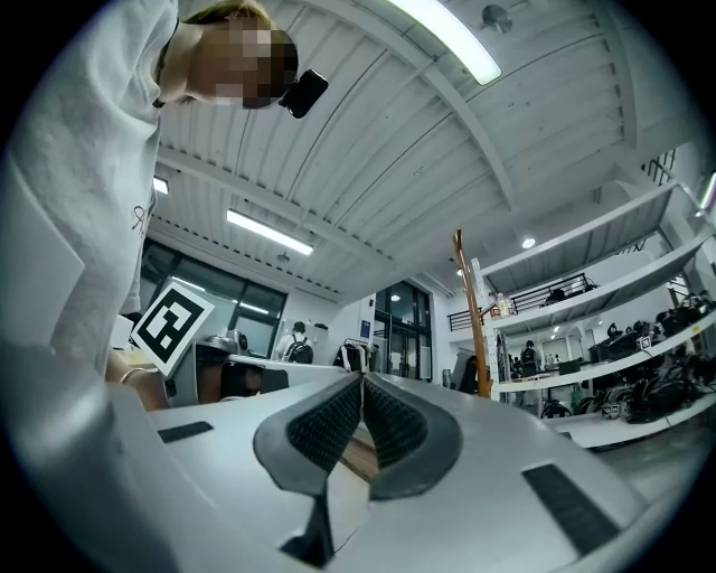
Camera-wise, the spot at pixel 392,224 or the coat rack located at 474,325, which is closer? the coat rack located at 474,325
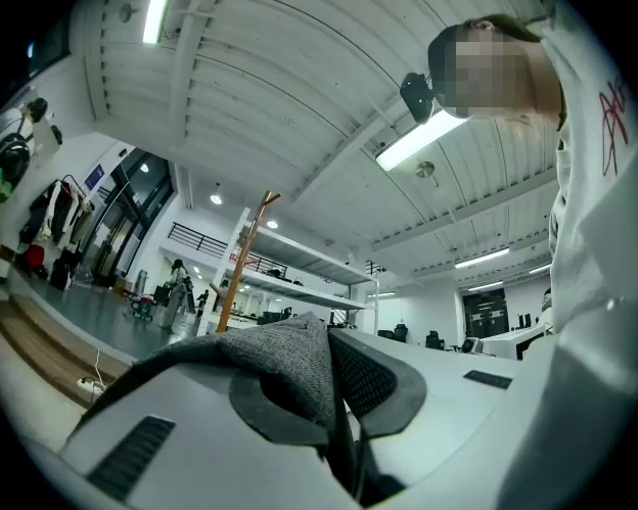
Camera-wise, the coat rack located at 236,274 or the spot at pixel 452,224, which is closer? the coat rack located at 236,274
